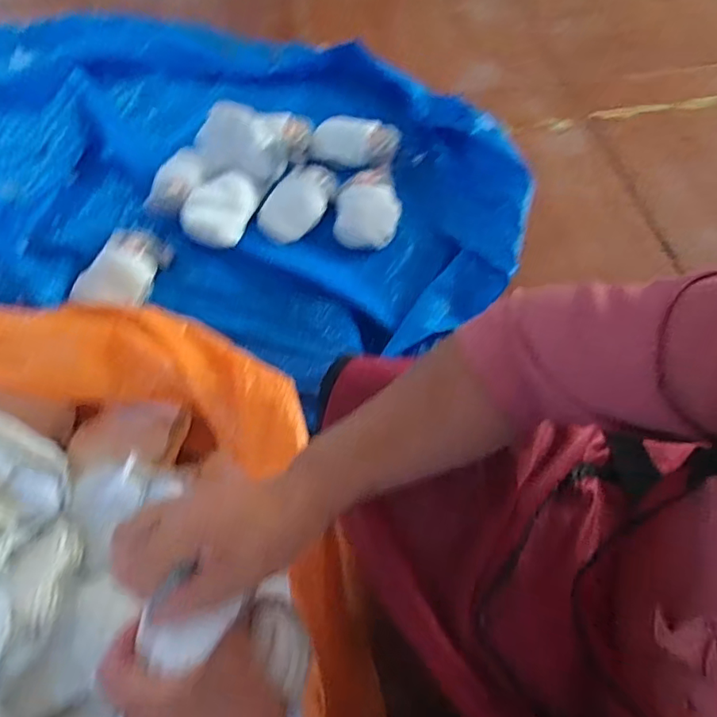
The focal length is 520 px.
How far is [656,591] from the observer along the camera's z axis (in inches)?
10.25

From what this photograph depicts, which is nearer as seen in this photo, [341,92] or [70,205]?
[70,205]

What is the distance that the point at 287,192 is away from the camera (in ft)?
3.360

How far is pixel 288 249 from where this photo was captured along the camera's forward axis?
0.983m

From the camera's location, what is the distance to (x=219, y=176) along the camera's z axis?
1.006 m

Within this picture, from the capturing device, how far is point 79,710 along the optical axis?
55.9 centimetres

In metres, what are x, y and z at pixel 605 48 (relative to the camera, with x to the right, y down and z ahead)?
(0.633, -0.794, 1.329)

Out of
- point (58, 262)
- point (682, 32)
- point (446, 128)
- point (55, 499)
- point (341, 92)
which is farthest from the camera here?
point (682, 32)

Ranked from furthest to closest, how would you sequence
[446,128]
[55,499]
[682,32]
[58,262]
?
1. [682,32]
2. [446,128]
3. [58,262]
4. [55,499]

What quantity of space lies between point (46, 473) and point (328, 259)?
0.570 metres

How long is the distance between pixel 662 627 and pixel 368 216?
2.805ft

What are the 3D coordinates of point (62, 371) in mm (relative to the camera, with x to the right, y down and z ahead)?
(-382, 17, 665)

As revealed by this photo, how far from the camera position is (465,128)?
1.057 meters

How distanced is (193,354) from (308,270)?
1.069 feet

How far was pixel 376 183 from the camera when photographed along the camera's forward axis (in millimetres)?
1012

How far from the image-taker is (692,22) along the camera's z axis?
1.336 meters

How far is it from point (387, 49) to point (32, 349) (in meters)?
1.357

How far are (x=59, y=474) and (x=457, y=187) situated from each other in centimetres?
83.8

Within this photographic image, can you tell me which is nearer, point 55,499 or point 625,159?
point 55,499

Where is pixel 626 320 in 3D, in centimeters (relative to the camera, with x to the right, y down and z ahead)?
(15.3, -2.2, 29.7)

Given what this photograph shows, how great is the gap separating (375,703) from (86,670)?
322 millimetres

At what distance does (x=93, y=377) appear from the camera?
0.681m

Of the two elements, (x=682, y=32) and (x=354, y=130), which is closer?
(x=354, y=130)
